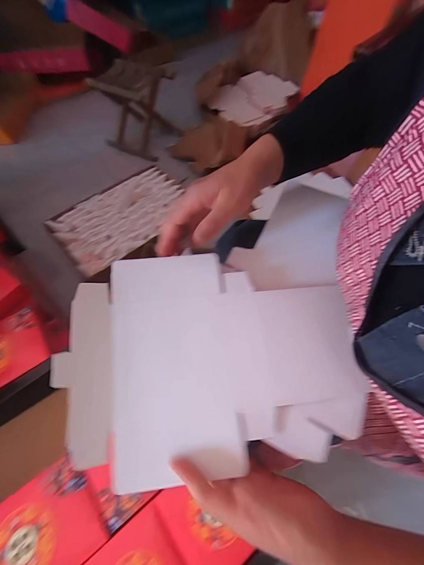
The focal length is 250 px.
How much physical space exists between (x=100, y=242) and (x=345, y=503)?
3.053ft

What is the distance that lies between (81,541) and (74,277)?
887mm

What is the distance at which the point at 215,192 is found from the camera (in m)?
0.271

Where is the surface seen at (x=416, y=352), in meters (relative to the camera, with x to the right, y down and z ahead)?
(0.130, 0.045, 0.158)

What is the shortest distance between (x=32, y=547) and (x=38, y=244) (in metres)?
0.884

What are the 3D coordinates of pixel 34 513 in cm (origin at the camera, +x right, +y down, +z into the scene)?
(-25.0, 32.6, 35.0)

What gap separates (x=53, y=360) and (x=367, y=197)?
326 millimetres

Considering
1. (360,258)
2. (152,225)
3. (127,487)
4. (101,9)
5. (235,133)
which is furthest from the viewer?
(101,9)

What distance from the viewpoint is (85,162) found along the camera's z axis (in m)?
1.046

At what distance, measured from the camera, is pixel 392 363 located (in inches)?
6.60

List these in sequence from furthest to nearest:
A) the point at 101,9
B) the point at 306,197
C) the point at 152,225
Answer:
the point at 101,9 → the point at 152,225 → the point at 306,197

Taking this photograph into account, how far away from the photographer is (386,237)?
0.597 ft

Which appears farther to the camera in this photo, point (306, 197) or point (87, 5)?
point (87, 5)

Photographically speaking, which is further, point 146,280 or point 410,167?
point 146,280

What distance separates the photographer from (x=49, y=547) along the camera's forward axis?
33.4 centimetres

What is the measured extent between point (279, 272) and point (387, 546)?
0.913ft

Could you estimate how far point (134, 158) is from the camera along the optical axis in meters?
1.072

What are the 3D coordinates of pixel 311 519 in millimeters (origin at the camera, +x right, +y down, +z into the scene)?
(78, 186, 195)

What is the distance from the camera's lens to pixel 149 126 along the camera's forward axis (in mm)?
1184

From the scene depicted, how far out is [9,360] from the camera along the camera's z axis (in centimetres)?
45.4

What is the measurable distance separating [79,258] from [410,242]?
0.836 meters

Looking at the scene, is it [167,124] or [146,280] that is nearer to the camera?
[146,280]

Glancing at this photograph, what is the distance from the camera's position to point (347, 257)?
223mm
